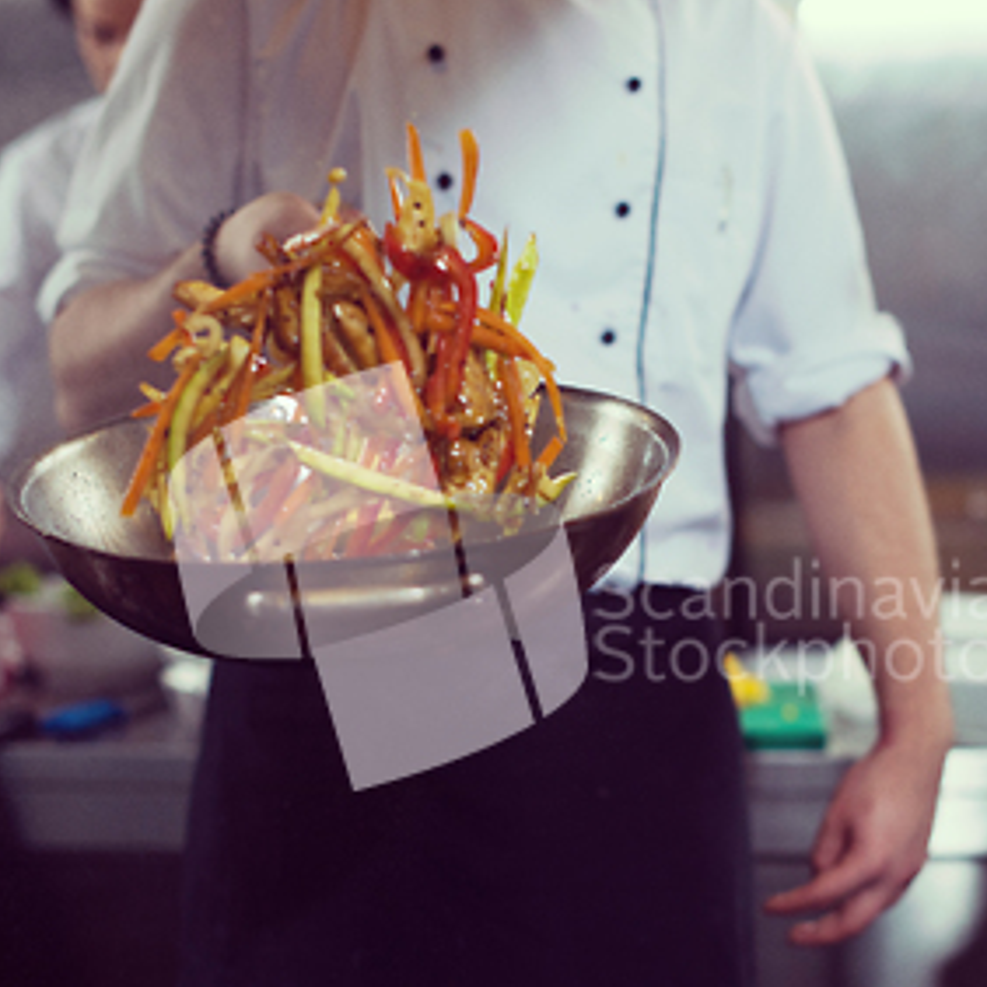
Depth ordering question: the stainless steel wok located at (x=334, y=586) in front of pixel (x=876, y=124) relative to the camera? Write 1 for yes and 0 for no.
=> 1
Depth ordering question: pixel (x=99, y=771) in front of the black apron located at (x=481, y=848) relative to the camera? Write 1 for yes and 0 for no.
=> 0
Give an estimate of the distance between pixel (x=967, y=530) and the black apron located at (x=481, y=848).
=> 122.9 centimeters
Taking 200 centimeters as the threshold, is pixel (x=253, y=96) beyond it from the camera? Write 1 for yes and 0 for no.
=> 0
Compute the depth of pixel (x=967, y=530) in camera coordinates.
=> 240.6 centimeters
